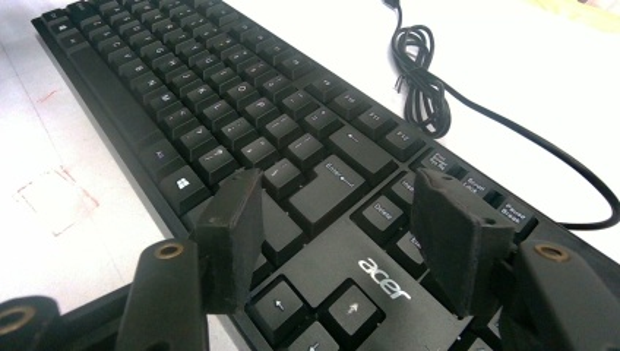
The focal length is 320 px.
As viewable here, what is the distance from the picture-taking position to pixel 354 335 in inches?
4.37

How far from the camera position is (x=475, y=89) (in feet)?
0.74

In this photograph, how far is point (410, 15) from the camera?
0.942ft

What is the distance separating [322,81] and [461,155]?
0.308 feet

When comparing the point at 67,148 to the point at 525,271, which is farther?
the point at 67,148

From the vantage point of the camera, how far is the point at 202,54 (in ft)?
0.68

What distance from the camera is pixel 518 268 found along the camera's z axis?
64 mm

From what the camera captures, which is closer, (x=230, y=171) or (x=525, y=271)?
(x=525, y=271)

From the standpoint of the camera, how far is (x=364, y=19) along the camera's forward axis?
0.916ft

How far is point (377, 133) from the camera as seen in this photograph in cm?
16.6

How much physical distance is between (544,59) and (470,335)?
0.24m

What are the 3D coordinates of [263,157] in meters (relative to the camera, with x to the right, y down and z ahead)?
(-0.022, -0.009, 0.155)

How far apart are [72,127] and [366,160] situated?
18.3cm

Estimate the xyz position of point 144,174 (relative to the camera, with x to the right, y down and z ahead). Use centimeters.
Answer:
(-8.3, 0.0, 15.8)

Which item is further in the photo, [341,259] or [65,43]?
[65,43]

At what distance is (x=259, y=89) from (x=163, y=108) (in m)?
0.06

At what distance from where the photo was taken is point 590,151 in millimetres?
194

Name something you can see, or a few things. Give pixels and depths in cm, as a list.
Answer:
- acer logo (380,278): 12.5 cm
